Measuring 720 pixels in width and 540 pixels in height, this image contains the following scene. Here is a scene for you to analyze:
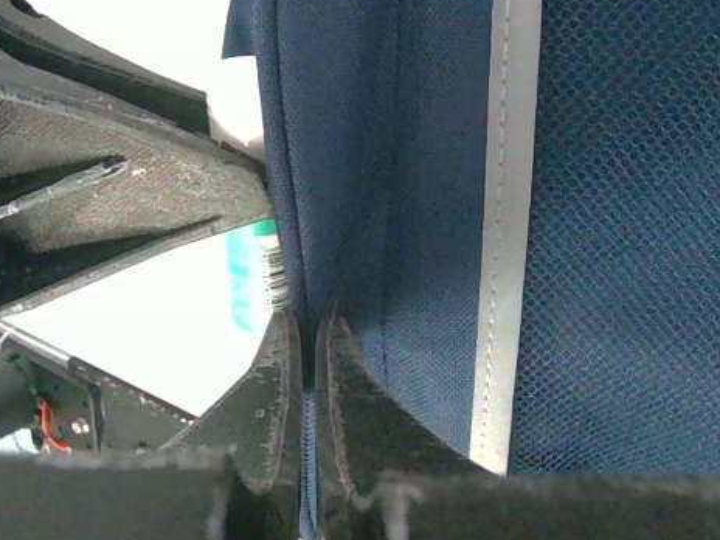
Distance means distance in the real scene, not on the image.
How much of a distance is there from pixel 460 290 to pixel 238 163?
66 mm

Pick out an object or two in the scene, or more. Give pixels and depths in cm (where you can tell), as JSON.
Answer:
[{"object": "student bag", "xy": [399, 110], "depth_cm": 16.7}, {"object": "green glue stick", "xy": [252, 273]}]

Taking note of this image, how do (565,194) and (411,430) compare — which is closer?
(411,430)

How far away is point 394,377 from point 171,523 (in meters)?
0.16

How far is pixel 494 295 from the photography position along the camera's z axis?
0.563 ft

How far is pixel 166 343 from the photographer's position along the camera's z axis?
18.20 inches

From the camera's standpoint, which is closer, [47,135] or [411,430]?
[411,430]

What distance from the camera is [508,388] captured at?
0.18 meters

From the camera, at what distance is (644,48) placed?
0.468 feet

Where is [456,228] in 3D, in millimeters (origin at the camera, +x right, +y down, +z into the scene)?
(24, -10, 170)

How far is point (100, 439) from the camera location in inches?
21.23

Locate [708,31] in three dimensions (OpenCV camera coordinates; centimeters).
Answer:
(7.1, -4.9, 13.9)

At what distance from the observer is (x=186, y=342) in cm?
44.8

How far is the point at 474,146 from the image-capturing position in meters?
0.16

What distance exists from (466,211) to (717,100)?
0.06 m

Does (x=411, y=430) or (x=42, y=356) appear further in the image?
(x=42, y=356)

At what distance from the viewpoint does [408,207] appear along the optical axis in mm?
173

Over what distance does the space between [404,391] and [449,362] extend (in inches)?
0.65
